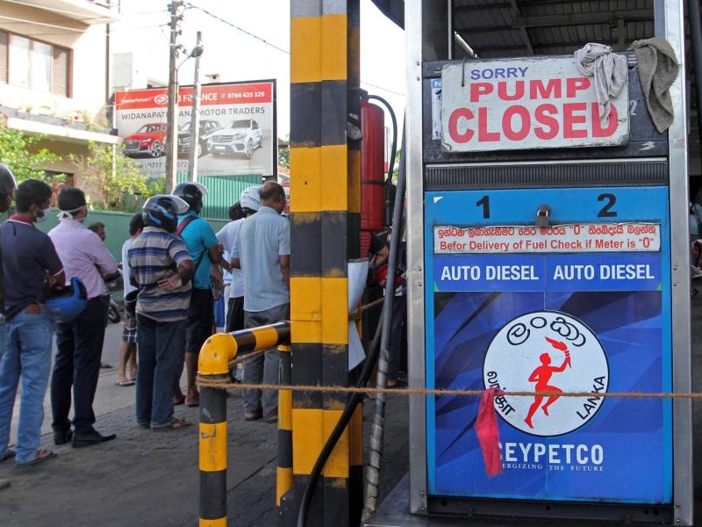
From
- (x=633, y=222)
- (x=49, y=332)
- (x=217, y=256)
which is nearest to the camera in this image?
(x=633, y=222)

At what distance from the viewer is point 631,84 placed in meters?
3.24

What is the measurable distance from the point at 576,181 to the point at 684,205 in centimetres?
43

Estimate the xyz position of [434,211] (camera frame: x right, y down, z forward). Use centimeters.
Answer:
(36, -22, 346)

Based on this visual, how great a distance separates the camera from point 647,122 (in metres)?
3.25

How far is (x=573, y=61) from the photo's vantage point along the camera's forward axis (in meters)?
3.28

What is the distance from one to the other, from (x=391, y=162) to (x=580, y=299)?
4.76 ft

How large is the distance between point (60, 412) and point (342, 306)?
11.5 feet

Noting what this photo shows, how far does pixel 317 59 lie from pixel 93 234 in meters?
3.69

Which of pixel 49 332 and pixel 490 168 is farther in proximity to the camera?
pixel 49 332

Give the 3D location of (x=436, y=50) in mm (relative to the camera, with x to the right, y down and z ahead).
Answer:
(443, -1102, 4213)

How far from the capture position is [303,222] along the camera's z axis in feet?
12.2

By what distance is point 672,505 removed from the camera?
10.7 feet

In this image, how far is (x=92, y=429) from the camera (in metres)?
6.23

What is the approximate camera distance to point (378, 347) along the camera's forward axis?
11.9ft

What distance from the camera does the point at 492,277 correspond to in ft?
11.2

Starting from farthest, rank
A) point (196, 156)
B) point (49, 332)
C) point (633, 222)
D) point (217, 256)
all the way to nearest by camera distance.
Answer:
point (196, 156) → point (217, 256) → point (49, 332) → point (633, 222)

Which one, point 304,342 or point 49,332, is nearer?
point 304,342

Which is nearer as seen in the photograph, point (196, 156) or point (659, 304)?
point (659, 304)

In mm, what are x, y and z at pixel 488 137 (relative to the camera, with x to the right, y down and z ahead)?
(571, -524, 3376)

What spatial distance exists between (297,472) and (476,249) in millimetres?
1315

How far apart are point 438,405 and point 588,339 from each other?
27.2 inches

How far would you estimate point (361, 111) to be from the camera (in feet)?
13.3
